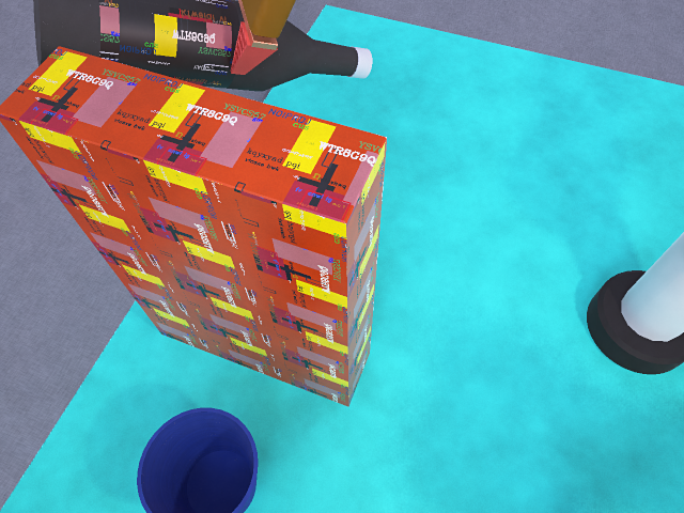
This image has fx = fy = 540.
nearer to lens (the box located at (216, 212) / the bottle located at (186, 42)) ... box
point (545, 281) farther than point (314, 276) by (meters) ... 0.259
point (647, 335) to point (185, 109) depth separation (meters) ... 0.203
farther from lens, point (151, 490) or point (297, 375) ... point (297, 375)
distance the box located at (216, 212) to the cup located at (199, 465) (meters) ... 0.280
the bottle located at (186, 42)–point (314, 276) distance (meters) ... 0.259
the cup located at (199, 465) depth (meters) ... 0.467
